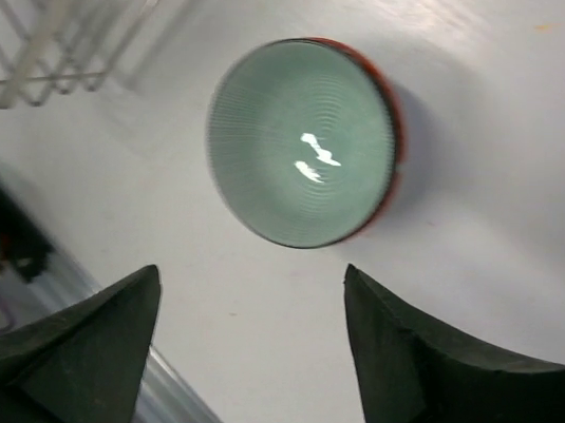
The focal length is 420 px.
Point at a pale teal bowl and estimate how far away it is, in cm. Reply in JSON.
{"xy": [304, 128], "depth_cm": 26.2}
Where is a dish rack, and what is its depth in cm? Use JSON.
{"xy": [41, 21], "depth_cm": 23.7}
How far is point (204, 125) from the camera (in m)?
0.334
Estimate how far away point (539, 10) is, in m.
0.215
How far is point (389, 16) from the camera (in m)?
0.250
